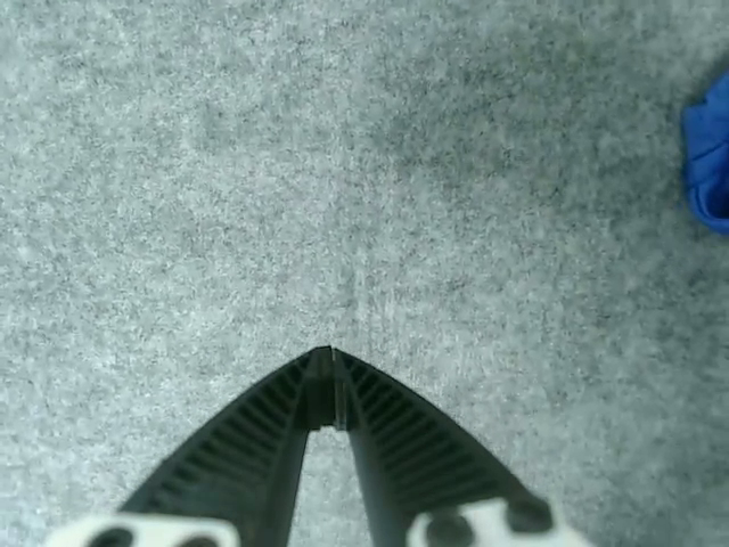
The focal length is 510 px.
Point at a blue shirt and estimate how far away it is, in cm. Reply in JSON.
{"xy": [713, 160], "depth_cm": 18.4}
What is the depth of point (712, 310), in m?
0.204
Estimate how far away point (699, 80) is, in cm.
18.6
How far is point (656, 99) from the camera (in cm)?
18.8
